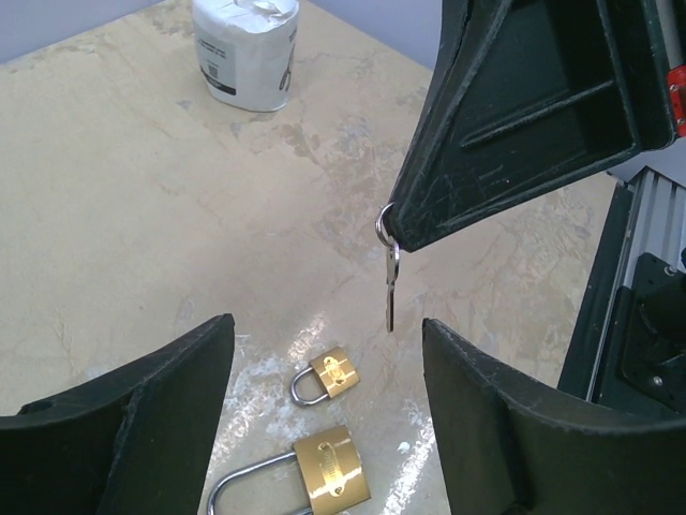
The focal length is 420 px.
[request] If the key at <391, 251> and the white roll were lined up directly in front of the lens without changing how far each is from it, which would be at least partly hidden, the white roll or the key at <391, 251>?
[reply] the white roll
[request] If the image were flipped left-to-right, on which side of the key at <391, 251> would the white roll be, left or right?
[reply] right
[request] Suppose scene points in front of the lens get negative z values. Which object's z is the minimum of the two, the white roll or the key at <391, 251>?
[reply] the white roll
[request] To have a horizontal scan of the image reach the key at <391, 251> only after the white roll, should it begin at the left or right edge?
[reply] left
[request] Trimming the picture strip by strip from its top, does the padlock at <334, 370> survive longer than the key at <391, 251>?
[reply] yes
